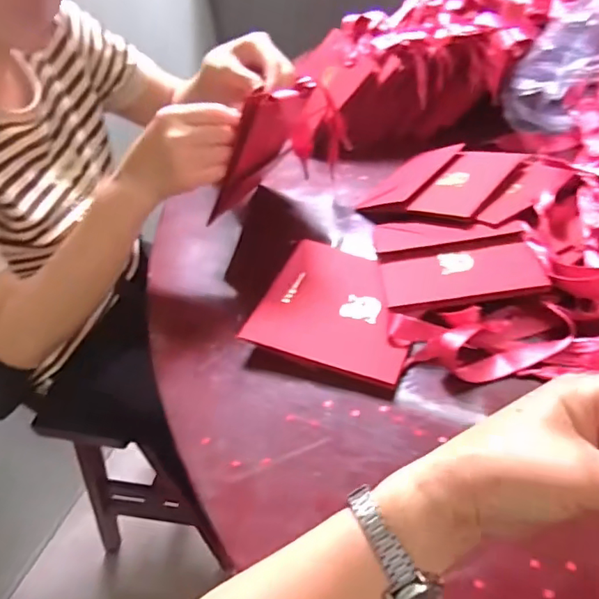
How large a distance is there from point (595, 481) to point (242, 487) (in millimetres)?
245

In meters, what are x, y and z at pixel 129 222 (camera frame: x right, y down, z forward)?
(-0.164, -0.074, 0.531)

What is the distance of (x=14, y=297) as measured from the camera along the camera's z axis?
549 millimetres

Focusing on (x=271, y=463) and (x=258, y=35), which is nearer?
(x=271, y=463)

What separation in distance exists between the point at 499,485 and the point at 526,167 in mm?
457

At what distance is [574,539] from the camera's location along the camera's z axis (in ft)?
1.072

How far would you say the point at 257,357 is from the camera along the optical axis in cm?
46.2

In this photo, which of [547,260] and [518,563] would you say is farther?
[547,260]

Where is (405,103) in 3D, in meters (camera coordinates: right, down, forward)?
(0.135, -0.250, 0.680)

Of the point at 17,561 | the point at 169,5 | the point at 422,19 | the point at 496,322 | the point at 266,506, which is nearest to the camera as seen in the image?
the point at 266,506

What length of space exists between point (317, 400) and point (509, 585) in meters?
0.186

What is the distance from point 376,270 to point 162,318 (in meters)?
0.208

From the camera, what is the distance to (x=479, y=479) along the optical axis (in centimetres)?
22.5

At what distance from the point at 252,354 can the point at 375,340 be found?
0.107m

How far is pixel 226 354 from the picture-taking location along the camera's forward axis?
472mm

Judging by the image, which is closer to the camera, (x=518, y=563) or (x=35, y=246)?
(x=518, y=563)

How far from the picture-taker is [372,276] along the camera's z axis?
50.4cm

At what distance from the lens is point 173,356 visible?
0.472 metres

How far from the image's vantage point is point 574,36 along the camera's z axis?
60.4cm

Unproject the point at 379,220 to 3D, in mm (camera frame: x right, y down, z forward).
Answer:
(87, -85, 575)

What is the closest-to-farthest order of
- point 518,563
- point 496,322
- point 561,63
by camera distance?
point 518,563
point 496,322
point 561,63

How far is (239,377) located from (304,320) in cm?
7.5

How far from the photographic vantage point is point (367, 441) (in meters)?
0.395
